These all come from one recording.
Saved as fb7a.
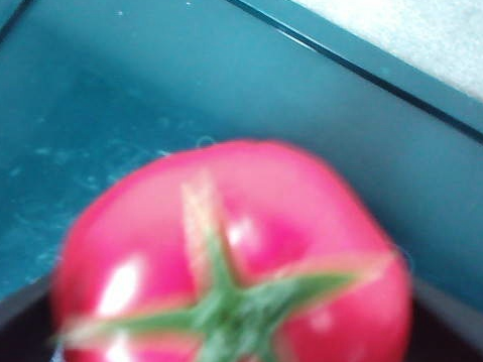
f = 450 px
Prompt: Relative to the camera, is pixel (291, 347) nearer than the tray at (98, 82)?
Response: yes

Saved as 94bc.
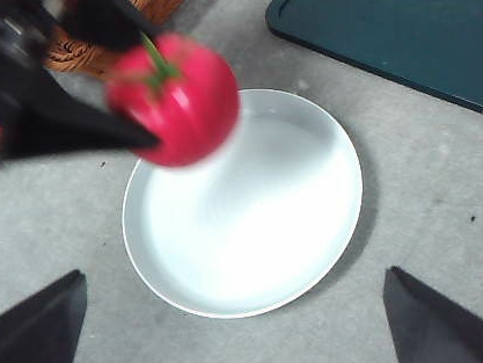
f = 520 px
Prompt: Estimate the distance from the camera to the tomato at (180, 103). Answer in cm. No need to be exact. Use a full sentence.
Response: The distance from the camera to the tomato at (180, 103) is 26cm.

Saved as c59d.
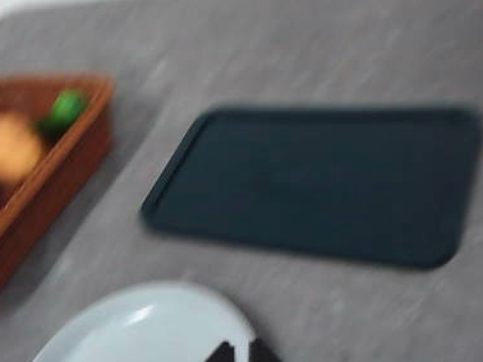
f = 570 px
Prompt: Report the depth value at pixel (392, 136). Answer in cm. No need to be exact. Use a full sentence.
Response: Pixel (392, 136) has a depth from the camera of 47cm.

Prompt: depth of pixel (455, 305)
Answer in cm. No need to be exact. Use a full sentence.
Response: Pixel (455, 305) sits 36cm from the camera.

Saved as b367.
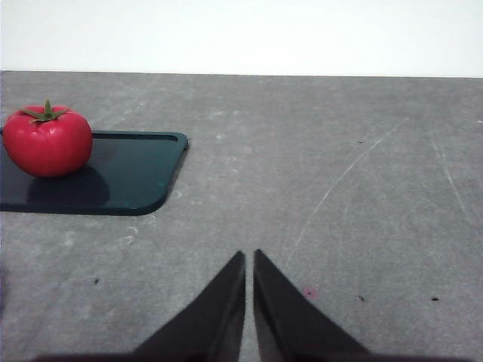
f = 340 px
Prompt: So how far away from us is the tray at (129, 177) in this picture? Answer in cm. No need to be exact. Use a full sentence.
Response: The depth at the tray at (129, 177) is 37cm.

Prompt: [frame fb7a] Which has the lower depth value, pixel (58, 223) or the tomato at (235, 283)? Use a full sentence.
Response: Of pixel (58, 223) and the tomato at (235, 283), the camera is closer to the tomato at (235, 283).

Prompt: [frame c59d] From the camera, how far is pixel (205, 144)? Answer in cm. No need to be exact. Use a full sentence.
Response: The z-distance from the camera to pixel (205, 144) is 55cm.

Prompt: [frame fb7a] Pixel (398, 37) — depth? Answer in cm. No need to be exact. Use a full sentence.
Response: In camera coordinates, pixel (398, 37) has a depth of 16cm.

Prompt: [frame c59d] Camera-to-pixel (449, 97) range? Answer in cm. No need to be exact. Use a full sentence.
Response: Pixel (449, 97) appears at a camera distance of 49cm.

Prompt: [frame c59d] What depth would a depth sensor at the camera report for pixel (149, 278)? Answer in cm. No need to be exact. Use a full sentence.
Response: The distance between the lens and pixel (149, 278) is 46cm.

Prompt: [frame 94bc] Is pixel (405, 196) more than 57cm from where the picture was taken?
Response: no

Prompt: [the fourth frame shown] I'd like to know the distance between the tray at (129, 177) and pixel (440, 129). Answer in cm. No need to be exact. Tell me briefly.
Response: Straight-line distance, the tray at (129, 177) to pixel (440, 129): 42cm.

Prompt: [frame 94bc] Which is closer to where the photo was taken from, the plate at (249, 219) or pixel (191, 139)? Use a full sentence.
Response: Between pixel (191, 139) and the plate at (249, 219), the nearer to the camera turns out to be pixel (191, 139).

